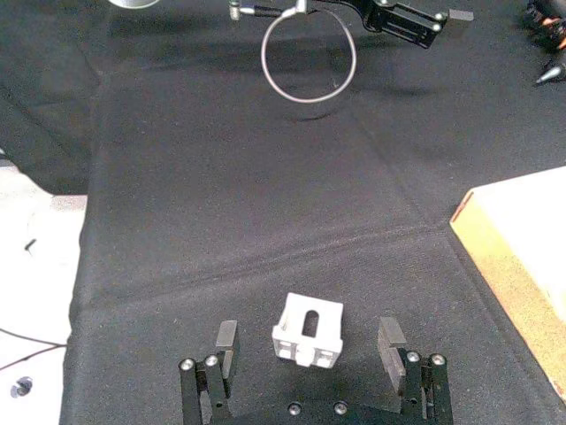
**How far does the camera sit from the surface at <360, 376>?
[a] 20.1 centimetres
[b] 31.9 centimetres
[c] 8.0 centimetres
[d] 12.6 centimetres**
[a]

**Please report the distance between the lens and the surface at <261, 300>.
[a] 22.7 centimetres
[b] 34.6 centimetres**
[a]

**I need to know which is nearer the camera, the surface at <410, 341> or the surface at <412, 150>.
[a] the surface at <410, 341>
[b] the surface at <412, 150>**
[a]

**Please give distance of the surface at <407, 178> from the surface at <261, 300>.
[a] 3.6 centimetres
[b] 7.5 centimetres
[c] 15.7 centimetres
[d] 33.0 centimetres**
[c]

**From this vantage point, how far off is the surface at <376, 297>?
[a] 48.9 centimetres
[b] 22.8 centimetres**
[b]

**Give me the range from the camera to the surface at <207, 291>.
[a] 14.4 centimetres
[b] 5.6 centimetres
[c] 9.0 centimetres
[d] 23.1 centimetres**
[d]

